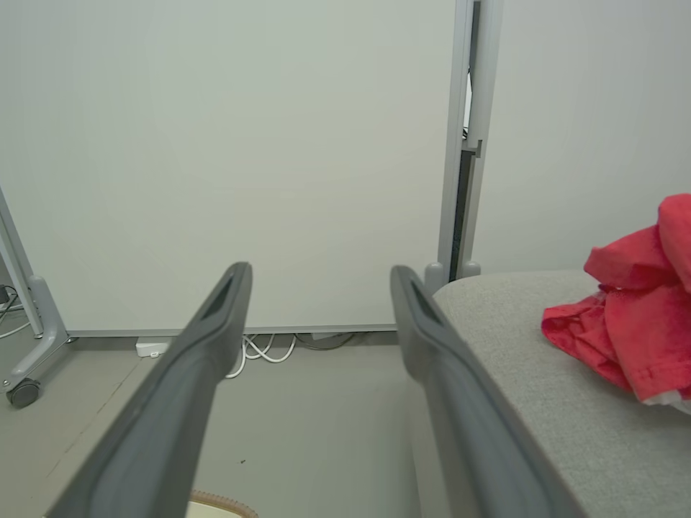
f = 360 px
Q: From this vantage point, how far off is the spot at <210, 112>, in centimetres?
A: It's 65.3 cm away.
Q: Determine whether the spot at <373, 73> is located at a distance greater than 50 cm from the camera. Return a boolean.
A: True
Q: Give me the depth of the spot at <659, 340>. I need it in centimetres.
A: 24.5 cm, roughly.
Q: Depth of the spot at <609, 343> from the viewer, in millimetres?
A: Its depth is about 284 mm.
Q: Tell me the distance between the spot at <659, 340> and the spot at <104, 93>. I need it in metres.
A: About 0.865 m.
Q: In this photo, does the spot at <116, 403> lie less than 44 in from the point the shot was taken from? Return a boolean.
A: True
